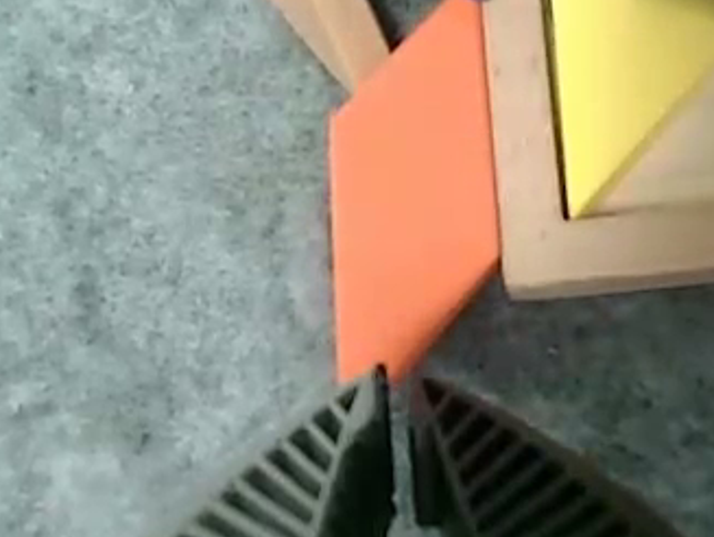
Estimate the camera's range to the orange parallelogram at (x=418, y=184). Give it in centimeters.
approx. 13.9 cm
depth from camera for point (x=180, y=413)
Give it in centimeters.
approx. 15.0 cm
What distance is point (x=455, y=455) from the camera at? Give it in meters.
approx. 0.108 m
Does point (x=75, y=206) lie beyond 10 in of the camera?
no
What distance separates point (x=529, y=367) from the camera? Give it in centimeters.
approx. 13.6 cm
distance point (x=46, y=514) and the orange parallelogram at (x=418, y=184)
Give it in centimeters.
approx. 7.2 cm
